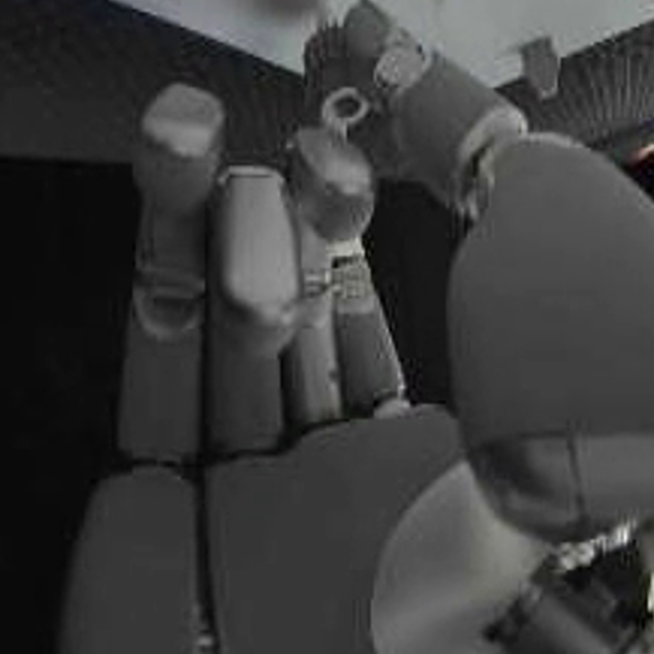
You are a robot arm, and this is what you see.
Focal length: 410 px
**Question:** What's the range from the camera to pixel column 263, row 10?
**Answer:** 11.9 cm

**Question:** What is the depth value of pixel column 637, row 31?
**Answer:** 17.5 cm

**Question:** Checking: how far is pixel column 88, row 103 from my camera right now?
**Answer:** 15.8 cm

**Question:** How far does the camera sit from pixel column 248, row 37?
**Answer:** 13.4 cm

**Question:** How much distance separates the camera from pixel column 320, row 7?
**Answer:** 12.3 cm

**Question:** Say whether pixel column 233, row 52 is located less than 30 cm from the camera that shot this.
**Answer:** yes

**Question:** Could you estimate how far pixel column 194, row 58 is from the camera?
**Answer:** 14.5 cm

